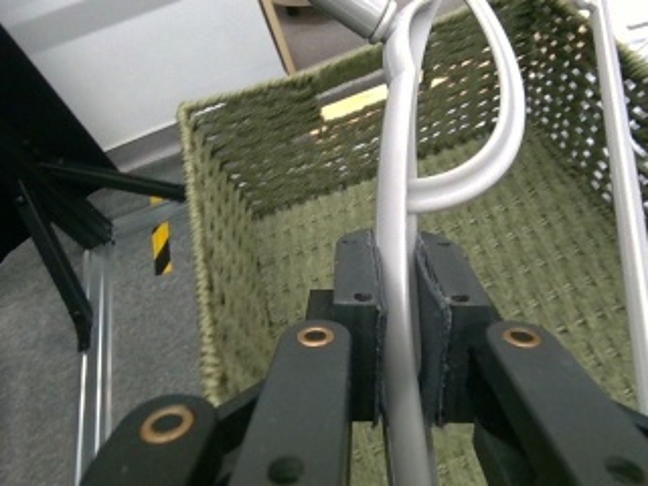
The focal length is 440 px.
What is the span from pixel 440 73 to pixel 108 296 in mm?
1099

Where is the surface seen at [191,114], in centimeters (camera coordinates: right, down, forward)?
(-8.7, -8.5, 29.4)

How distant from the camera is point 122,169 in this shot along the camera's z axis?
1424 millimetres

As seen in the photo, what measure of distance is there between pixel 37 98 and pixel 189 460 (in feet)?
3.968

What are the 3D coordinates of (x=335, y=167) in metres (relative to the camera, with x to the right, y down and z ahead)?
(0.009, -0.062, 0.357)

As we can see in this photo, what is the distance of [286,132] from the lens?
1.075 ft

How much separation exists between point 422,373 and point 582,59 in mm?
271

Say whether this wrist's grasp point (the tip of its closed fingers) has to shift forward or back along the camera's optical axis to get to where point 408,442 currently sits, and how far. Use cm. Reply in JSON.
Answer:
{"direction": "back", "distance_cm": 3.2}

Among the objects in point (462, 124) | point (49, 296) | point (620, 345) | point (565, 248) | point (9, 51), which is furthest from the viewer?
point (49, 296)

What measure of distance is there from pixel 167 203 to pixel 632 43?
119.8 cm

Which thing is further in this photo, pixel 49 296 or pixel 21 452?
pixel 49 296

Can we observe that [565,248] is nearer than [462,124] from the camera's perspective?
Yes

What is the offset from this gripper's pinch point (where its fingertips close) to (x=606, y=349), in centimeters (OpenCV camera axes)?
(15.0, 5.5, 13.5)

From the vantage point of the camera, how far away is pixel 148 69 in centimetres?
122.9

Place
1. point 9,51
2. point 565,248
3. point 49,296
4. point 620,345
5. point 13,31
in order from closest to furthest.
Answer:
point 620,345 → point 565,248 → point 9,51 → point 13,31 → point 49,296

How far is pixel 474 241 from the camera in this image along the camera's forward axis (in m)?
0.311

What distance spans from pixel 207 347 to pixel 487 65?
0.283 m

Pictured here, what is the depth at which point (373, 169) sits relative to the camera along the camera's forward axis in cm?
36.5

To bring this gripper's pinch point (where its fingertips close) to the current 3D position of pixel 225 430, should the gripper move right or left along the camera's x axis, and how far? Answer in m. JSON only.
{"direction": "left", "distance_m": 0.031}

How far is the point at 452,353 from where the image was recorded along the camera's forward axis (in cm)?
7.8

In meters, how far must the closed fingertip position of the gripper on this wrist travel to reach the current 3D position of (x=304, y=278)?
0.221

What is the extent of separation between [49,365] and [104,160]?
53.6 cm

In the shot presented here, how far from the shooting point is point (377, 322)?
7.8 cm

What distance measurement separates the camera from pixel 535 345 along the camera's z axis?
0.068m

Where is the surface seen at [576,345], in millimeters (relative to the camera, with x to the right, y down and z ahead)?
(151, 61, 254)

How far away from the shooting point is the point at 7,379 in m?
1.087

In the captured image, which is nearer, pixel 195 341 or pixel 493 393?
pixel 493 393
